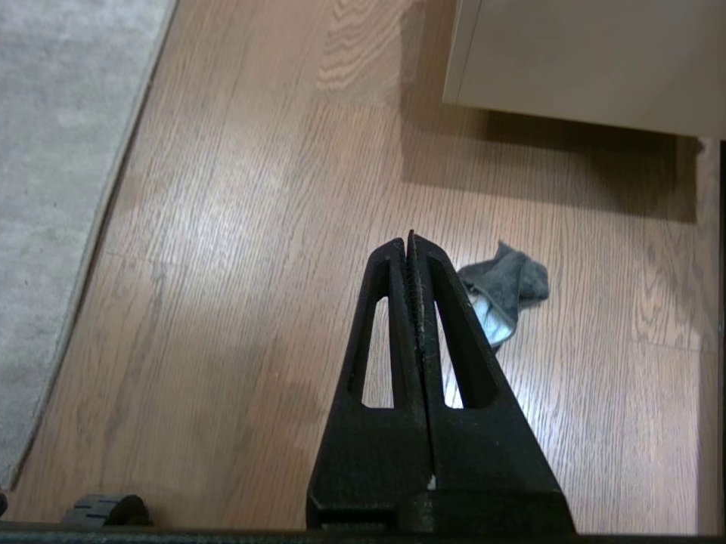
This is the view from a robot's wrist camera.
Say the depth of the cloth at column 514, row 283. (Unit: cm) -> 62cm from the camera.
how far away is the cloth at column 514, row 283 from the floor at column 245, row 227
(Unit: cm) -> roughly 39cm
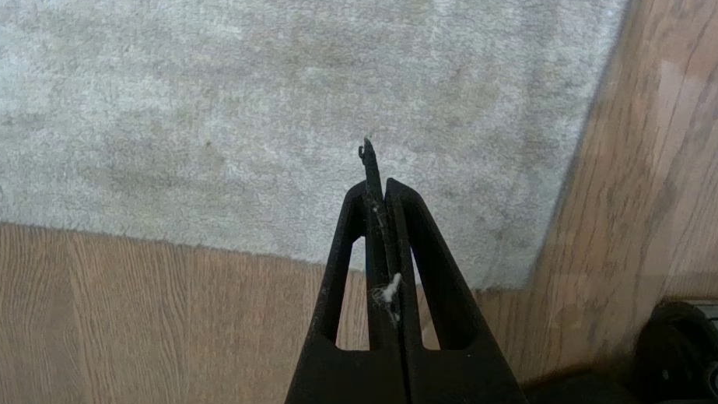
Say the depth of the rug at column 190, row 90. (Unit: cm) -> 45cm from the camera.
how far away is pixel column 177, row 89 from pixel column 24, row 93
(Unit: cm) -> roughly 14cm
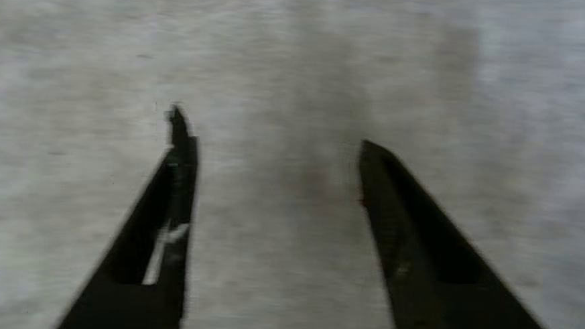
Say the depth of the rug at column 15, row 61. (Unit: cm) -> 25cm from the camera.
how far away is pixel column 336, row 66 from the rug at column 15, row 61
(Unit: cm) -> roughly 20cm
